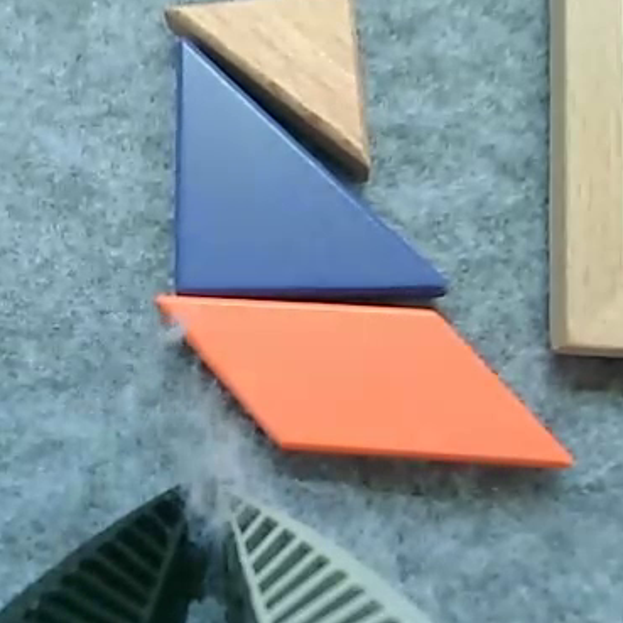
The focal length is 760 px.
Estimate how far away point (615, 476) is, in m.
0.131
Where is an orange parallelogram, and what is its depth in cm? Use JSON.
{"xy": [365, 382], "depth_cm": 12.5}
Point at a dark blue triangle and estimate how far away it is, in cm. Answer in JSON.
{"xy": [255, 205], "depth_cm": 13.1}
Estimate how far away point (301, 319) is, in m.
0.127
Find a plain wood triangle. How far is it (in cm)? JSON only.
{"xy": [289, 54], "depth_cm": 13.3}
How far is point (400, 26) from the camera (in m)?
0.143
